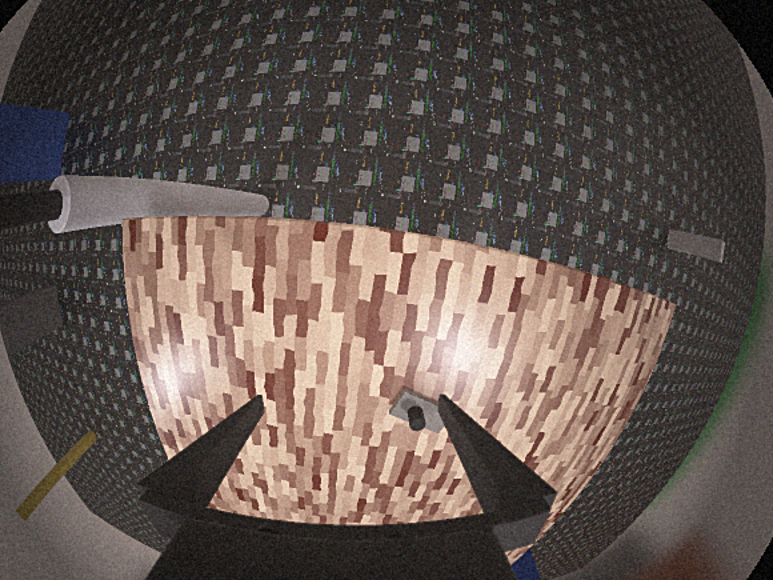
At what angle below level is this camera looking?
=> about 76 deg
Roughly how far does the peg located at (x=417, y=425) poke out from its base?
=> about 1.0 in
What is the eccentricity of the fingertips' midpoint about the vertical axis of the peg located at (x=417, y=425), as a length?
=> about 5.0 in
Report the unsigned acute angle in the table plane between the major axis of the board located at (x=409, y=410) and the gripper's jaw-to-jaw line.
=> about 29 deg
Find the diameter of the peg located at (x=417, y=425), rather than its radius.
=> about 0.7 in
